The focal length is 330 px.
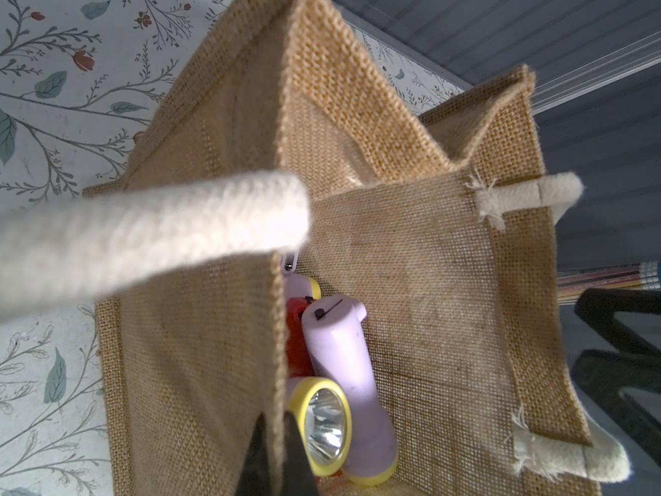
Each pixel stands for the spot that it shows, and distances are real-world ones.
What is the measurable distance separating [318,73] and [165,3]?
0.323 metres

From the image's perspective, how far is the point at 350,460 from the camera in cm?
24.0

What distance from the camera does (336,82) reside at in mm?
100

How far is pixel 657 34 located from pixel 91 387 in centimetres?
93.6

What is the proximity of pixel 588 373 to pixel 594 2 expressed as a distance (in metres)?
0.641

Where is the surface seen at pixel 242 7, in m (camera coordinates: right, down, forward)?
(-0.022, -0.055, 0.077)

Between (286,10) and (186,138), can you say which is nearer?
(286,10)

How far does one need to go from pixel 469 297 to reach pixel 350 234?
92 millimetres

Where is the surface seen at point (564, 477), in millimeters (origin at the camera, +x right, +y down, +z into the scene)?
(118, 111, 197)

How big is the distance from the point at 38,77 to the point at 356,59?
0.287 meters

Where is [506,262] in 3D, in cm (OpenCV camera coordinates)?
(9.4, 0.7, 20.3)

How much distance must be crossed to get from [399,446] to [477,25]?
0.611 metres

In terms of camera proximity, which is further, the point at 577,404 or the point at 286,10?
the point at 577,404

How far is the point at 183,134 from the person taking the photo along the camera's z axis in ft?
0.347

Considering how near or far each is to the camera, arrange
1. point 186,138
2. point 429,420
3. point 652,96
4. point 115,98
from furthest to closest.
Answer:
point 652,96
point 115,98
point 429,420
point 186,138

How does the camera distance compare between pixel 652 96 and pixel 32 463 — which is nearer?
pixel 32 463

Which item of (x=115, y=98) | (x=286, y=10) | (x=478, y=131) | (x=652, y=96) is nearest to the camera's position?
(x=286, y=10)

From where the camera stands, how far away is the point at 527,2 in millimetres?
556

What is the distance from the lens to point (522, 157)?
0.185m

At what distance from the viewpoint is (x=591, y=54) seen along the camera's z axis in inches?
26.96

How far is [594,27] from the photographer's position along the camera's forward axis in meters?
0.620

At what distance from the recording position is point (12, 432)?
7.69 inches

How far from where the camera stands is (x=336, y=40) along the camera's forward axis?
0.088m
